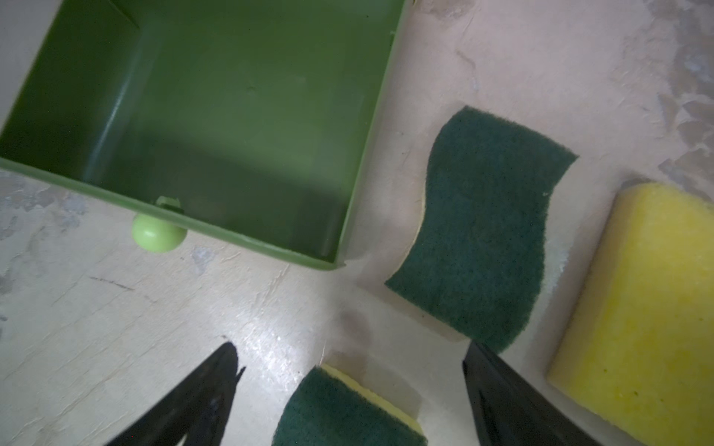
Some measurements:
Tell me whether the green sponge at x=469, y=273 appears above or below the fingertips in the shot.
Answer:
above
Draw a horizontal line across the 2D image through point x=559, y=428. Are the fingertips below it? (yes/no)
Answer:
no
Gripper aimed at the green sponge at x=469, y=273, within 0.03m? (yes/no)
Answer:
no
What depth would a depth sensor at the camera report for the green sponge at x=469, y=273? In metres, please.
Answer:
0.130m
